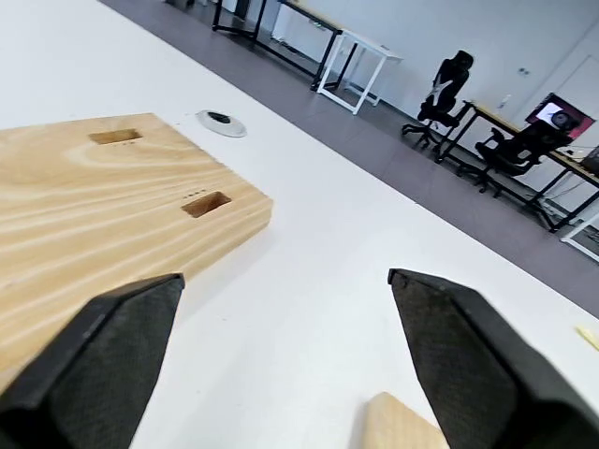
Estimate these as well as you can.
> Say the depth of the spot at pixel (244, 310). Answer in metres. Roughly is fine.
In this image, the depth of the spot at pixel (244, 310) is roughly 0.16 metres.
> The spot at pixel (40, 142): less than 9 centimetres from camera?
no
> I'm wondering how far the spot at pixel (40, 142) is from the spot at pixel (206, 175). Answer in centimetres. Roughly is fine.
The estimated distance from the spot at pixel (40, 142) to the spot at pixel (206, 175) is 10 centimetres.
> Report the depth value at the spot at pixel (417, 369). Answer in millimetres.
The distance between the lens and the spot at pixel (417, 369) is 83 millimetres.
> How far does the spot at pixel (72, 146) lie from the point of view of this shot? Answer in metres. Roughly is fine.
The depth of the spot at pixel (72, 146) is 0.18 metres.
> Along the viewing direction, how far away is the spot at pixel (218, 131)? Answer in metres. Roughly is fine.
The distance from the camera to the spot at pixel (218, 131) is 0.30 metres.
